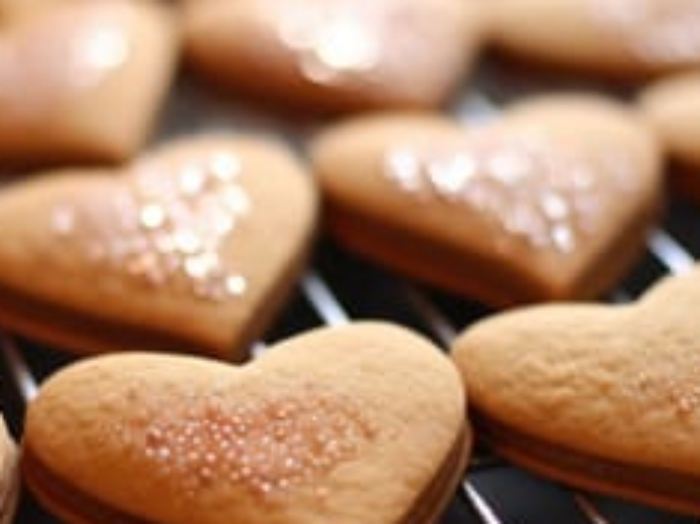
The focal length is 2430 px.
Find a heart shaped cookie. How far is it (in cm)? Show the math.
Pixel: (257, 457)
Opposite edges: (25, 459), (466, 451)
Apparent size = sqrt((466 - 25)**2 + (459 - 451)**2) = 441 px
True size ~ 6.1 cm
Distance from the camera = focal length * true size / apparent size = 2430 * 6.1 / 441 = 33.6 cm
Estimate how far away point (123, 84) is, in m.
0.420
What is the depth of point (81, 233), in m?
0.377
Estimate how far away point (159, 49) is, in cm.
43.6
